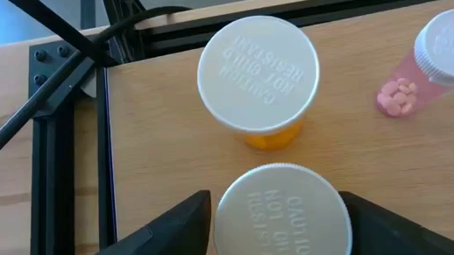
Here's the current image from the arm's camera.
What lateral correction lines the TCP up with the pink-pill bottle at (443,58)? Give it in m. Just about 0.058 metres to the right.
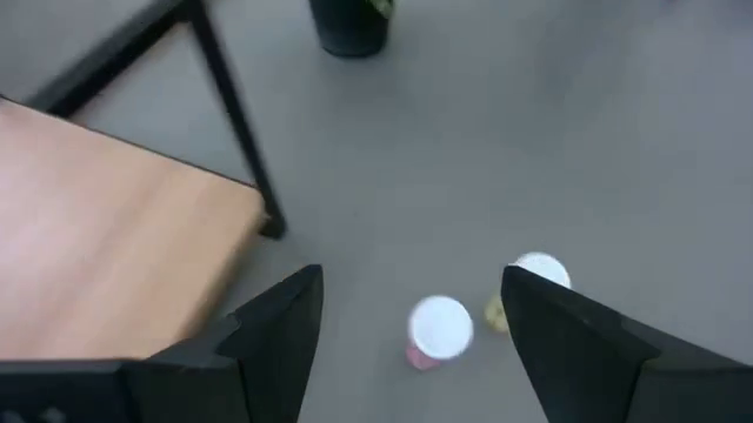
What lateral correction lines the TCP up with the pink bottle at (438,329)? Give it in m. Just about 0.016 metres to the right.
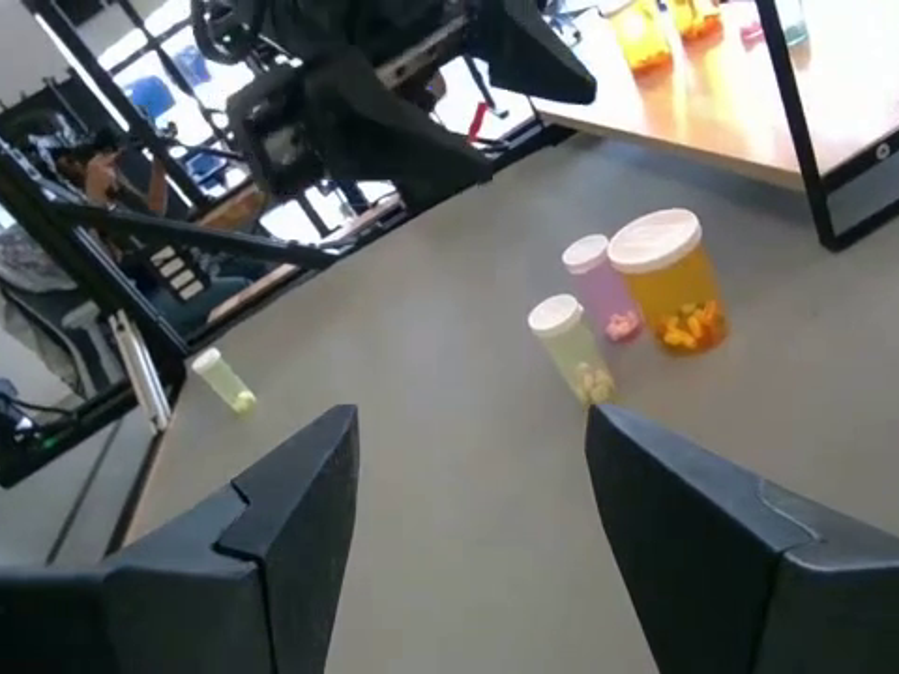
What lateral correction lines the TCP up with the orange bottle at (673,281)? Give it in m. Just about 0.104 metres to the right.
